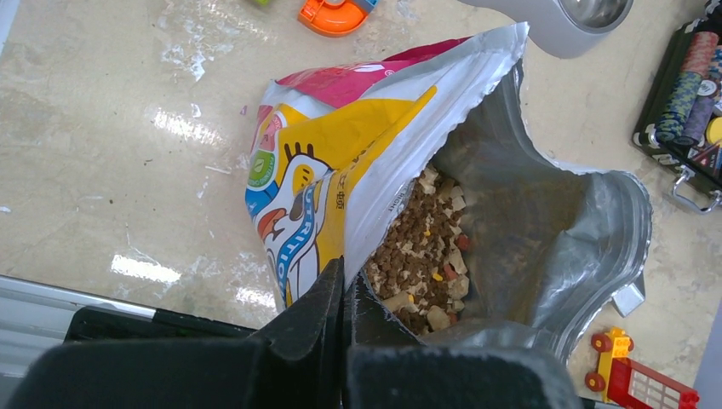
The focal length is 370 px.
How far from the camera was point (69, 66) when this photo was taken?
34.6 cm

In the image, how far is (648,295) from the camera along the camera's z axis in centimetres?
61.8

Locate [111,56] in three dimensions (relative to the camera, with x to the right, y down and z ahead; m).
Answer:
(-0.251, -0.148, 0.356)

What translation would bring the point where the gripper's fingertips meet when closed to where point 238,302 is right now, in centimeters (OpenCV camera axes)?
(-13.7, 8.2, 26.4)

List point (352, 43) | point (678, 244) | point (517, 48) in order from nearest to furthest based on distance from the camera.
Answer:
1. point (517, 48)
2. point (352, 43)
3. point (678, 244)

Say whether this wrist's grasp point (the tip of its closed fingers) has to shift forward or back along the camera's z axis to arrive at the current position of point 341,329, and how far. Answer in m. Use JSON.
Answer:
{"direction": "back", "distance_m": 0.062}

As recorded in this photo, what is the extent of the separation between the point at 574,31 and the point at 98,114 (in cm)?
56.1

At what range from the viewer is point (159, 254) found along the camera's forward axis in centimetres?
38.4

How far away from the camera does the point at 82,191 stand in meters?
0.357

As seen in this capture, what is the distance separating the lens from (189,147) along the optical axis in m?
0.384

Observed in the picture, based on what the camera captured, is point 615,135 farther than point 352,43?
Yes

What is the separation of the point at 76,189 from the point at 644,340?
850 millimetres

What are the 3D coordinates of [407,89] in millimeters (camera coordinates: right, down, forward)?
(17, -50, 154)

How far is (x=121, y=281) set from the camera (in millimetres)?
375

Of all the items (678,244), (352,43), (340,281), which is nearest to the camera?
(340,281)

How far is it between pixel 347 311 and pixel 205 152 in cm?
35.0

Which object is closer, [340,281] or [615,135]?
[340,281]

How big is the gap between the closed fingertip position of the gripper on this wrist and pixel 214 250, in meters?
0.298

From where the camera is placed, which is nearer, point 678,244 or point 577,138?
point 577,138

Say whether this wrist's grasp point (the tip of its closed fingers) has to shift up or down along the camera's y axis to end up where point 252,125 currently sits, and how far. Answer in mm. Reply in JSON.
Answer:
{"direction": "up", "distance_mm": 114}

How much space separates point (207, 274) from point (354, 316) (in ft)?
1.176

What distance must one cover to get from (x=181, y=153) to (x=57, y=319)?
0.203m

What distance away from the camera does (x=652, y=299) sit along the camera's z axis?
62.2 centimetres

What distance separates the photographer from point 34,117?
0.341 metres

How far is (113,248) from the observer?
1.214 ft

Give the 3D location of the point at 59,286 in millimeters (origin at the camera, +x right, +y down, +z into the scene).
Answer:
(-305, 78, 358)

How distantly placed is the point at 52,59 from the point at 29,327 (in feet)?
0.848
